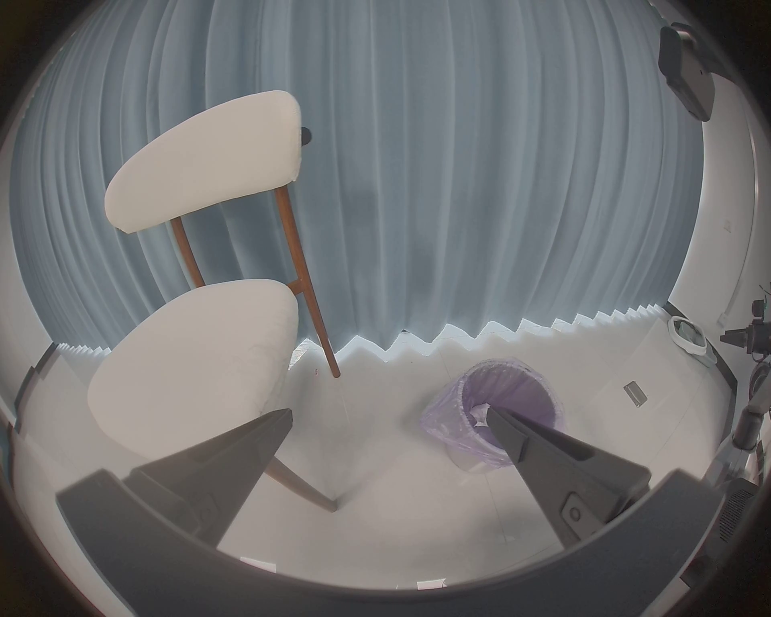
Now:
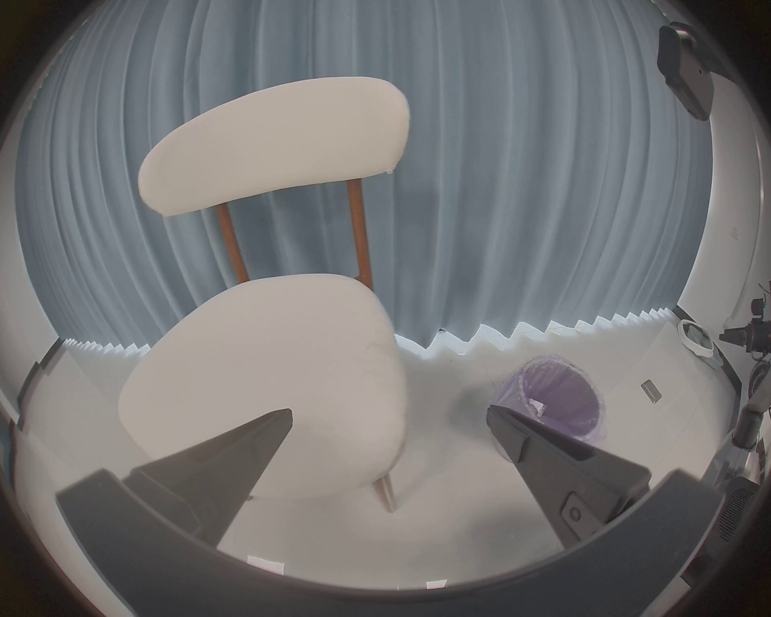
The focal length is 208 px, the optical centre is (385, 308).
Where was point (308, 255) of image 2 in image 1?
[259, 260]
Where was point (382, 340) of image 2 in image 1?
[269, 342]
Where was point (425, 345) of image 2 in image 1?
[385, 346]
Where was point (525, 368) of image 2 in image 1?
[469, 373]
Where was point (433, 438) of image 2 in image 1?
[382, 440]
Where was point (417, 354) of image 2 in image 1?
[378, 356]
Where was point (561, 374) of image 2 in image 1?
[515, 379]
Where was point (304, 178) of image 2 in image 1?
[232, 192]
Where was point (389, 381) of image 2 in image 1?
[256, 379]
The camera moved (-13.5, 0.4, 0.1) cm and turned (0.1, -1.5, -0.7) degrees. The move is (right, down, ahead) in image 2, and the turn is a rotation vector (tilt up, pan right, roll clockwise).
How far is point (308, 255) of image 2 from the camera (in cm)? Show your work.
Match in image 1: (259, 260)
Lens distortion: too large to triangulate
Estimated depth ~ 56.3 cm
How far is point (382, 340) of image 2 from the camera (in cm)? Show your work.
Match in image 1: (269, 342)
Lens distortion: too large to triangulate
Estimated depth ~ 23.8 cm
